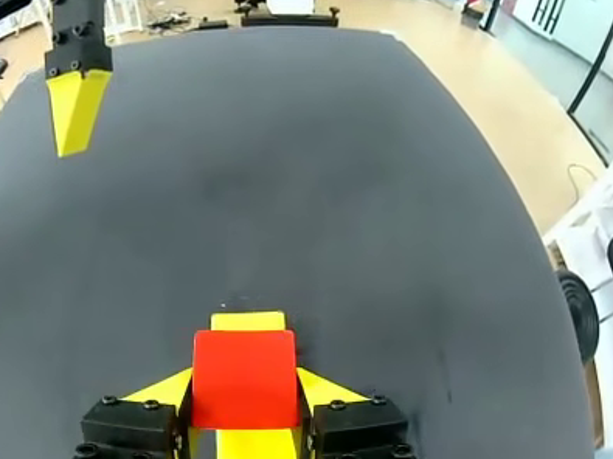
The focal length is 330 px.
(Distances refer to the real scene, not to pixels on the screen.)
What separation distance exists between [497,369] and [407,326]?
0.298 ft

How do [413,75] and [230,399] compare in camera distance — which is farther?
[413,75]

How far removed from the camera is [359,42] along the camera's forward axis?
468 mm

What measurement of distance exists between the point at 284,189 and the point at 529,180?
1911mm

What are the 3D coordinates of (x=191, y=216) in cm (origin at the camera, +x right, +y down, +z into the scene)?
(-9.2, -1.1, 25.2)

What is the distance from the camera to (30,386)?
155 millimetres

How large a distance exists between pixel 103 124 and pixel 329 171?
25.5cm

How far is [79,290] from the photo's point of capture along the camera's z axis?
0.20m

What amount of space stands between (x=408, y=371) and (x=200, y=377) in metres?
0.17

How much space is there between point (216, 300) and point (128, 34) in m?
2.85

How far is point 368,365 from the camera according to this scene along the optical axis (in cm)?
20.7

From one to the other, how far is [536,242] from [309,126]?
27.2 centimetres

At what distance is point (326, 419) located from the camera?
0.07 meters

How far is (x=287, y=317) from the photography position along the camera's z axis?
21.9cm

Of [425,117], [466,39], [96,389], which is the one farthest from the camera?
[466,39]

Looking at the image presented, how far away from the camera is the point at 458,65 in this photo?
2.26 meters

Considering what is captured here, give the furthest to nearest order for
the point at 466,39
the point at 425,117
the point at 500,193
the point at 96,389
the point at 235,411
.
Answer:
1. the point at 466,39
2. the point at 425,117
3. the point at 500,193
4. the point at 96,389
5. the point at 235,411

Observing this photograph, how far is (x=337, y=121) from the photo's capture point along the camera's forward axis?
338 mm

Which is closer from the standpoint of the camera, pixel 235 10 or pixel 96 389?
pixel 96 389

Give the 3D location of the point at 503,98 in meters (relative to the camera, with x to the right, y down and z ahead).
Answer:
(1.590, -1.048, 2.109)

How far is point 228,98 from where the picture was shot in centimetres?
34.3

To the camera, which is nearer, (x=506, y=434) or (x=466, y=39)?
(x=506, y=434)

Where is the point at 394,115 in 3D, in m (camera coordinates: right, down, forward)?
(0.106, -0.134, 0.361)
